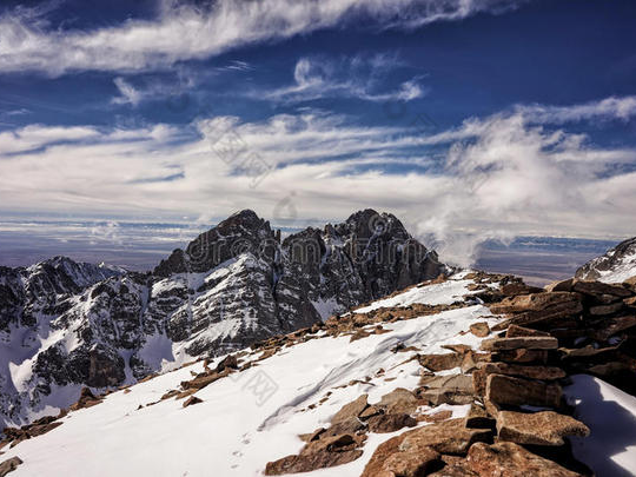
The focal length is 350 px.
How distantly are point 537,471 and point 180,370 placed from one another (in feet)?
117

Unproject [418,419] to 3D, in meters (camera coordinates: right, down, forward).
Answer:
(3.70, 6.69, 12.62)

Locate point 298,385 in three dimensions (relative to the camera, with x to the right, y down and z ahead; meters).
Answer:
(-1.12, 8.63, 20.13)

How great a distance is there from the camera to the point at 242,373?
26243 millimetres

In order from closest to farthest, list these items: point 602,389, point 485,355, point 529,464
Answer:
point 529,464 < point 602,389 < point 485,355

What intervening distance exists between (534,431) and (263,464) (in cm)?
942

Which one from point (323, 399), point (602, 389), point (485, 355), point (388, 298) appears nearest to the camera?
point (602, 389)

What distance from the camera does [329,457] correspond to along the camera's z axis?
11.9 m

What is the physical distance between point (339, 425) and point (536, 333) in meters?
8.45

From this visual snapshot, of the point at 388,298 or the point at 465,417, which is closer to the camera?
the point at 465,417

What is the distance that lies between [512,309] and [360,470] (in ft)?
32.4

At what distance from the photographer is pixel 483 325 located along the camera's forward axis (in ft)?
62.7

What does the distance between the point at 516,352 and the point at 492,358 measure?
0.85 meters

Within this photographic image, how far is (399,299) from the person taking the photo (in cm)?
4430

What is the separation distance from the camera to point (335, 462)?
11659mm

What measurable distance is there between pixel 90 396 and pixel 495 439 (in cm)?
3974

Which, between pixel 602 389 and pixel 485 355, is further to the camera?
pixel 485 355

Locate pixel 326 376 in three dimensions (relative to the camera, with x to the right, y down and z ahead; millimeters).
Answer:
(531, 8135, 20238)

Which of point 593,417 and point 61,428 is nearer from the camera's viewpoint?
point 593,417

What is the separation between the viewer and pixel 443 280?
48.6m

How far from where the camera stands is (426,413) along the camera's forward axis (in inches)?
506

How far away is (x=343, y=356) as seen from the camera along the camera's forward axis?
2250 centimetres

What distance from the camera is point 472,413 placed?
1174 centimetres
